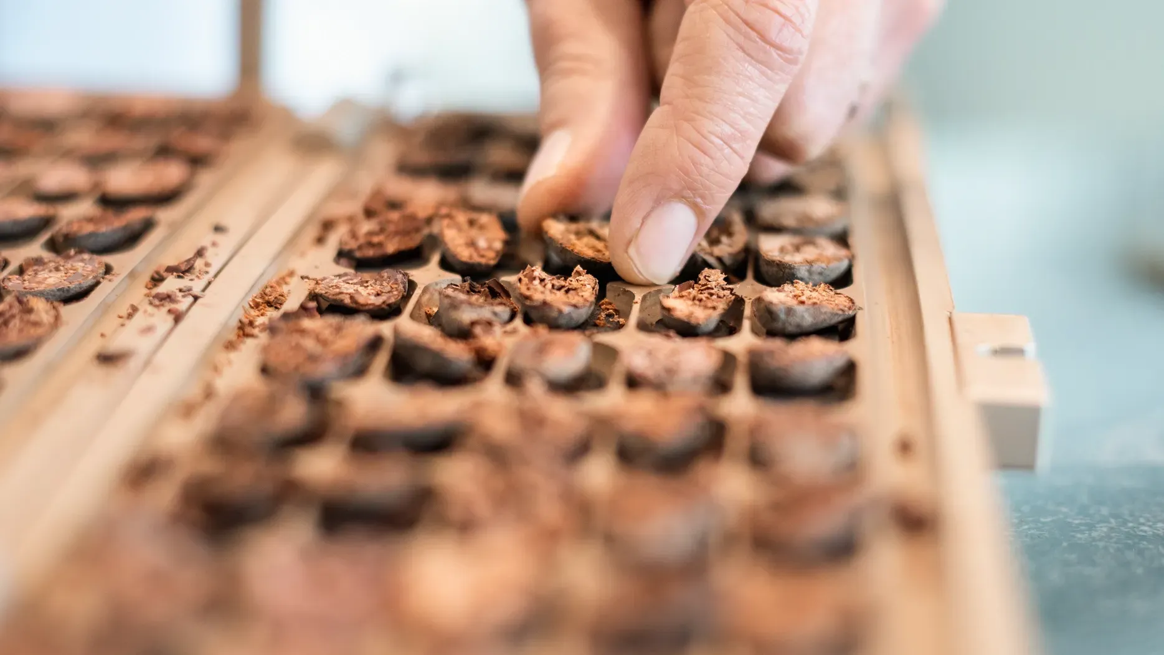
Checking: how far is the wooden block at pixel (1003, 382) from my camera right now? Measure in mm. A rough figure will do.

251

